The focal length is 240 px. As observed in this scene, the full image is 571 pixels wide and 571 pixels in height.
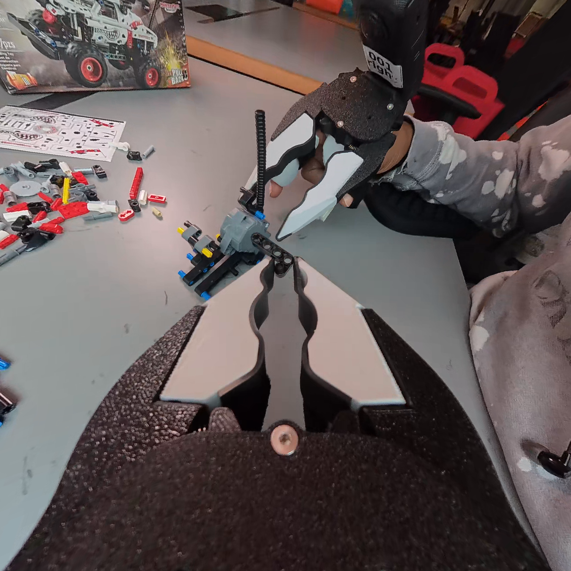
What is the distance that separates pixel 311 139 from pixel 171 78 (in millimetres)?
381

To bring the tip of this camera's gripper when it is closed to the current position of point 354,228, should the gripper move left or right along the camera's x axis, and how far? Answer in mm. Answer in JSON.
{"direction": "right", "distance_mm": 89}

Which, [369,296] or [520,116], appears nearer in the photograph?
[369,296]

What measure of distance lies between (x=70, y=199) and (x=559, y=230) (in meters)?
0.477

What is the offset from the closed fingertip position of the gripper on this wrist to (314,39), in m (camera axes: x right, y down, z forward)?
(0.101, -0.841, 0.681)

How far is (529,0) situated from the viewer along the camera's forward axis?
3685 millimetres

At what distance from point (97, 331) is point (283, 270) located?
0.143m

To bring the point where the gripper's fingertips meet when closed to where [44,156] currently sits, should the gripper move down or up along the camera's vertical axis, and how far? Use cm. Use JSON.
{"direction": "up", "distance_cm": 12.9}

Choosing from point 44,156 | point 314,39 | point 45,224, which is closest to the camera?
point 45,224

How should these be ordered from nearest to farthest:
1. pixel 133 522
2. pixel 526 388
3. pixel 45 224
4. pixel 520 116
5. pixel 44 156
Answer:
pixel 133 522, pixel 526 388, pixel 45 224, pixel 44 156, pixel 520 116

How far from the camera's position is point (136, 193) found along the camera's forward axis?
262 mm

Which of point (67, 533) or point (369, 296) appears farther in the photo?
point (369, 296)

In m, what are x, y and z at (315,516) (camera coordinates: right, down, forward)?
(0.005, 0.040, 0.041)

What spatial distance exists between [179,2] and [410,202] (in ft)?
1.522

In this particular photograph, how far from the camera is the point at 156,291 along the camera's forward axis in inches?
7.93

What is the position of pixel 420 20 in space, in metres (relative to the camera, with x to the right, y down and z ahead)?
(0.084, -0.166, 0.150)

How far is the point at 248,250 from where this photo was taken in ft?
0.722

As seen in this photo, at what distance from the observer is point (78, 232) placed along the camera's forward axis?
0.219 m

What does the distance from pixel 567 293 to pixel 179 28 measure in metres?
0.610

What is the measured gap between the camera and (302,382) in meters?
0.080

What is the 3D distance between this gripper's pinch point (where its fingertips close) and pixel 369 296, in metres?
0.131

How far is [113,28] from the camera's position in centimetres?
33.8

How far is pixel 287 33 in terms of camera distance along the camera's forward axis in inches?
31.39

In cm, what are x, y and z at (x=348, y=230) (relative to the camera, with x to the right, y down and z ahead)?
(8.0, -7.0, 30.5)

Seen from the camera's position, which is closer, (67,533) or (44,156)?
(67,533)

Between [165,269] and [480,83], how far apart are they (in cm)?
108.9

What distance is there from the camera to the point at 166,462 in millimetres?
48
